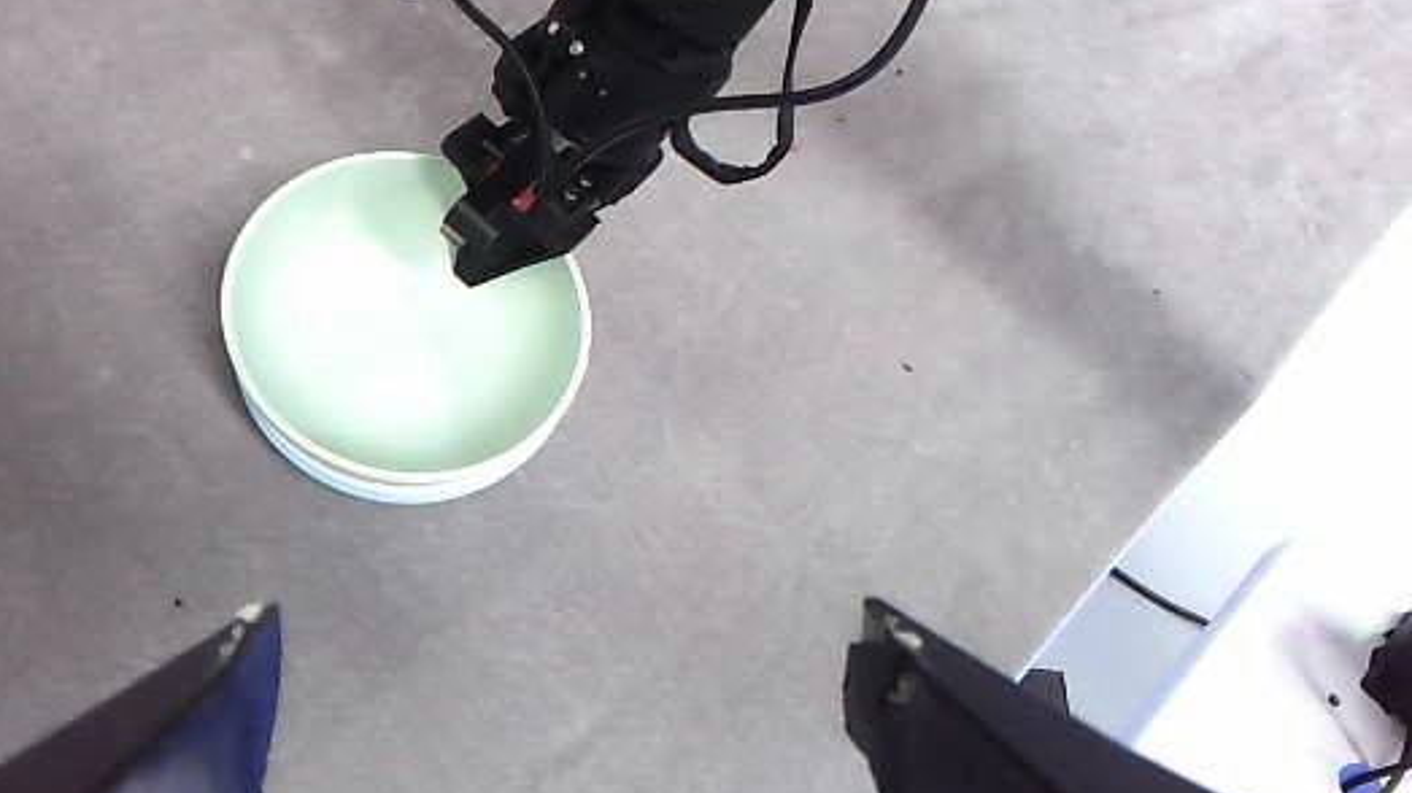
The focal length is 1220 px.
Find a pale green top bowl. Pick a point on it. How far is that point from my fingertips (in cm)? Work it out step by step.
Where the fingertips would meet: at (567, 645), depth ~ 13.3 cm
Pale green top bowl: at (406, 376), depth ~ 53.9 cm
Forward = object depth - fingertip depth = 53.9 - 13.3 = 40.6 cm
Right of the fingertips ~ -7.1 cm
Down from the fingertips ~ -3.7 cm
Total distance = sqrt(forward**2 + right**2 + down**2) = sqrt(40.6**2 + (-7.1)**2 + (-3.7)**2) = 41.4 cm
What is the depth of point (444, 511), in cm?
52.2
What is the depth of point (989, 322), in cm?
62.3
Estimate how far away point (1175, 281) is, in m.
0.656
